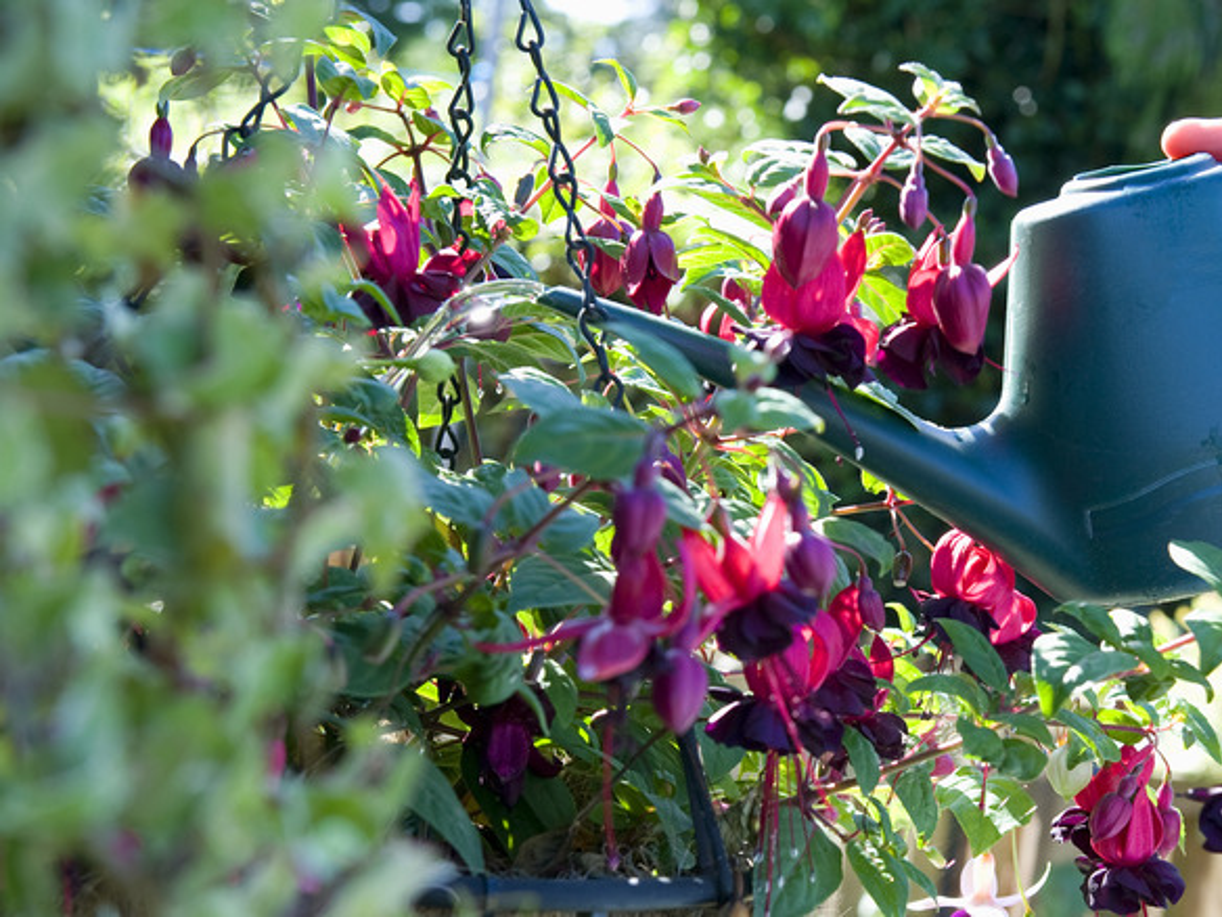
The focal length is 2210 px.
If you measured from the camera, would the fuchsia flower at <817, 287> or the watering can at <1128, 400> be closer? the fuchsia flower
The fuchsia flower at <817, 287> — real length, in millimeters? 70 millimeters
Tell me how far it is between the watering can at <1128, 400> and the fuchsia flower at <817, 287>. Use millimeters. 154 millimeters
